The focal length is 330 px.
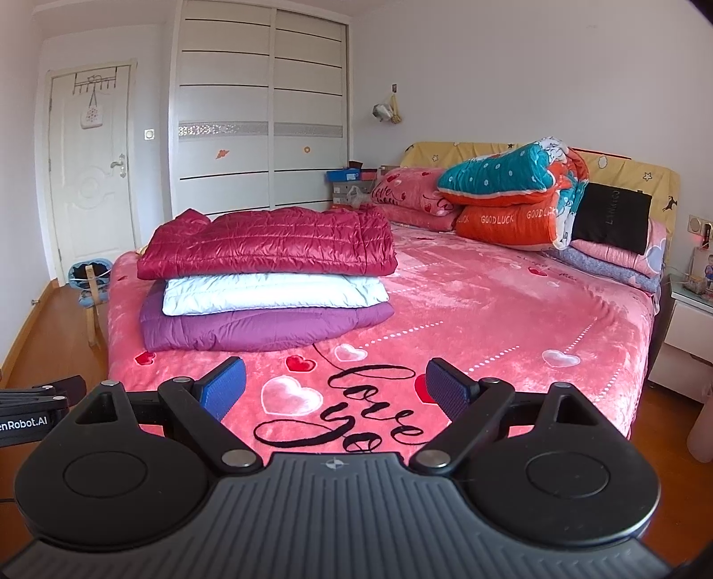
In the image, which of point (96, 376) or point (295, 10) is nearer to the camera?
point (96, 376)

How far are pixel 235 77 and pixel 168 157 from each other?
843 millimetres

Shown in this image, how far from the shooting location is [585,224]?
113.1cm

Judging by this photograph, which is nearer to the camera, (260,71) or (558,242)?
(558,242)

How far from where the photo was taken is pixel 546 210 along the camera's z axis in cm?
113.4

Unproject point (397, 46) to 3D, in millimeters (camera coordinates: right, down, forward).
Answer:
(391, -2052, 2210)

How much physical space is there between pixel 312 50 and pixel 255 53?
0.56 metres

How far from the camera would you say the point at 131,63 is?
73.51 inches

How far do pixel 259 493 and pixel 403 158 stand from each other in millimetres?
2573

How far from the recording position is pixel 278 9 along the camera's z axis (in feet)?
6.92

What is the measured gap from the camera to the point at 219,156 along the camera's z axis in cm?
227.9

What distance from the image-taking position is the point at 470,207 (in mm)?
1495

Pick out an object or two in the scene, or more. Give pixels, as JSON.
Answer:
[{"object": "bed", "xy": [490, 312]}]

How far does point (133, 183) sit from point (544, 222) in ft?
9.46

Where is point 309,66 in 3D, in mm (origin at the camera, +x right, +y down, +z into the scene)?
(-360, -2014, 2472)

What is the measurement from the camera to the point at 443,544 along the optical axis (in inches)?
1.47

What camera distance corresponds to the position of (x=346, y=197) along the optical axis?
2.71 meters

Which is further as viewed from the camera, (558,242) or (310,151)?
(310,151)
